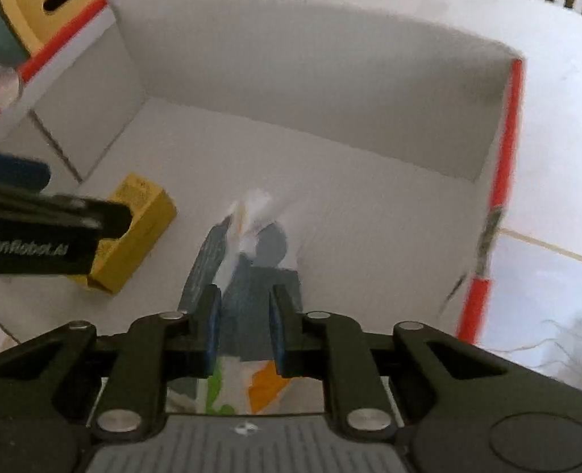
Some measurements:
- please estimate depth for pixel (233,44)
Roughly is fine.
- Around 25 centimeters
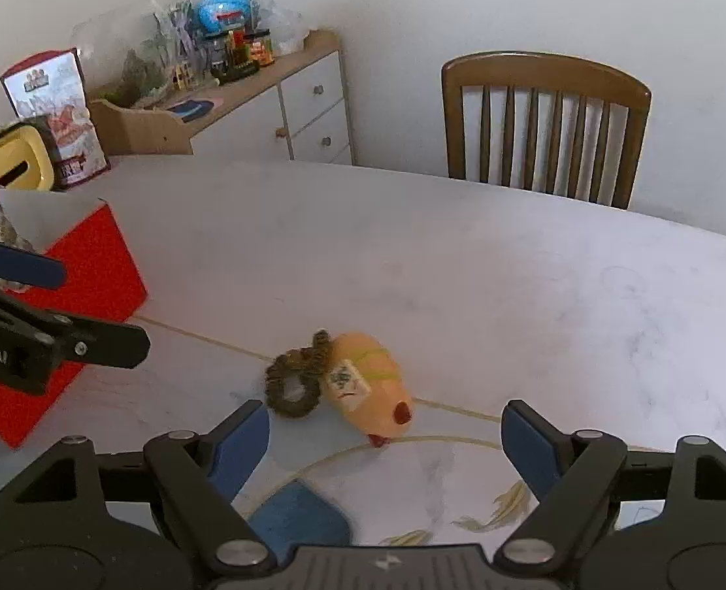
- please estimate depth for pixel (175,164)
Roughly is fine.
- Around 69 centimeters
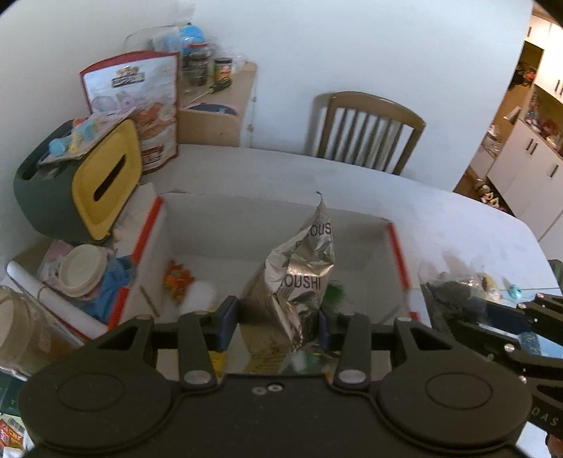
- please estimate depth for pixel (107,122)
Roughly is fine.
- Around 28 centimeters
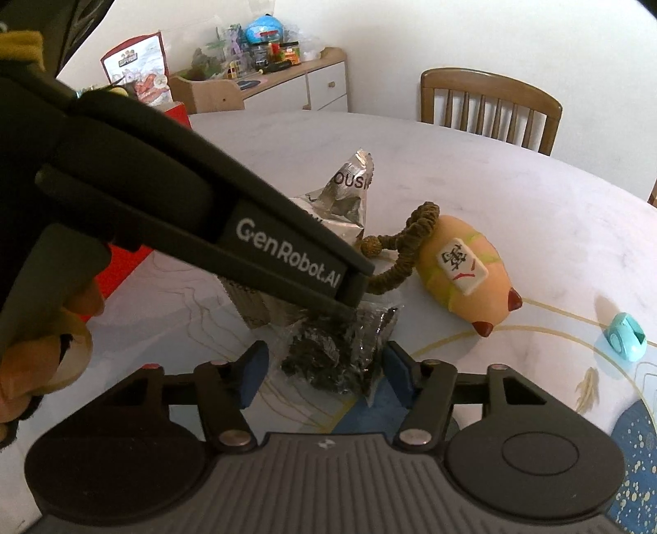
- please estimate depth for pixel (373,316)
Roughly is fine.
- Around 16 centimeters
